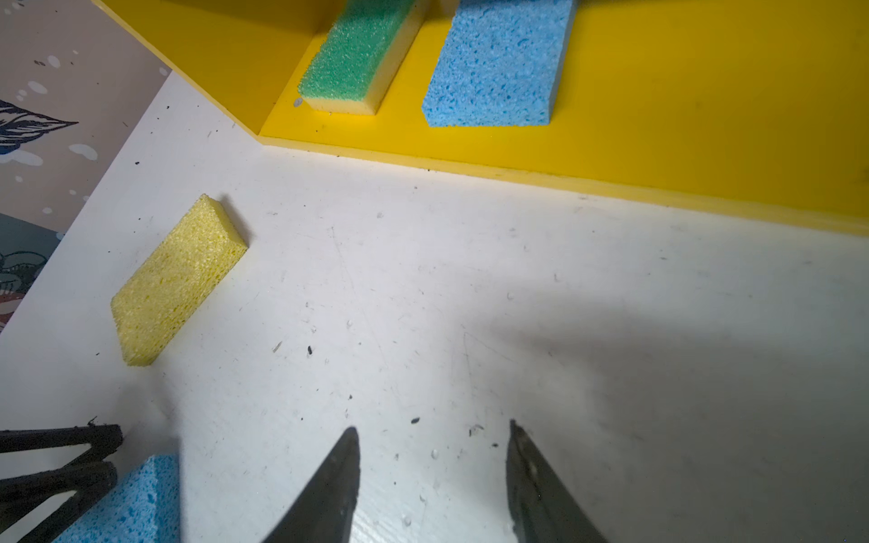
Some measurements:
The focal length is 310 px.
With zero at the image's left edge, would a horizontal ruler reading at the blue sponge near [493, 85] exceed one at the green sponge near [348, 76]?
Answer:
Yes.
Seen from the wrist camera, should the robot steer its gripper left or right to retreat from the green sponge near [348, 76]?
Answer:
Right.
